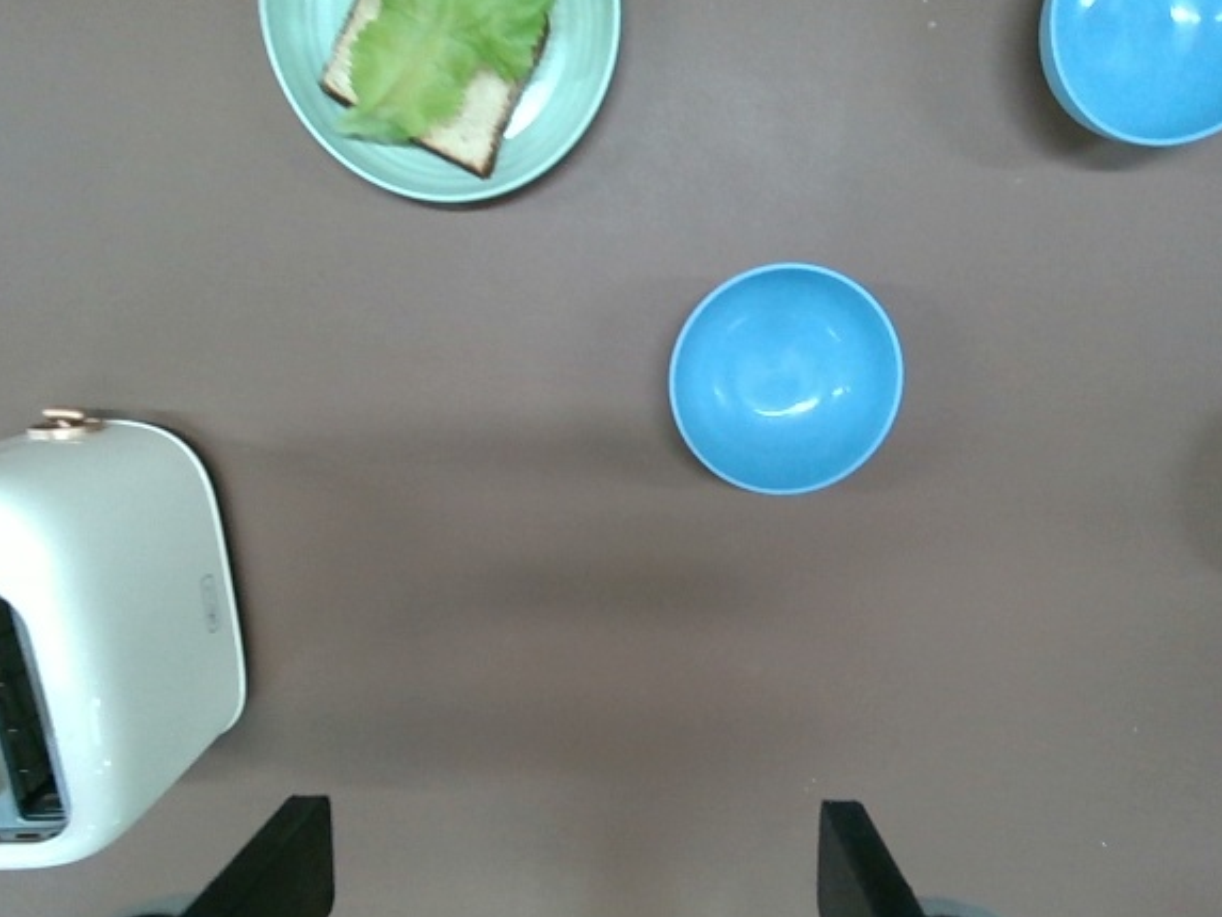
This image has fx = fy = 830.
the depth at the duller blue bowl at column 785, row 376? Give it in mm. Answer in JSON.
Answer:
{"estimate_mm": 515}
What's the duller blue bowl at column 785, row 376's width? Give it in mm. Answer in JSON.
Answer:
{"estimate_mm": 136}
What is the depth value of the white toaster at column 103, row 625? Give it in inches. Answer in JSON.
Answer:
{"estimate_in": 16.7}
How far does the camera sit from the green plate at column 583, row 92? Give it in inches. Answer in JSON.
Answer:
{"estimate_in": 18.6}
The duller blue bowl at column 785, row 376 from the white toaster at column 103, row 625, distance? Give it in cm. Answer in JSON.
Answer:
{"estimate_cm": 40.6}
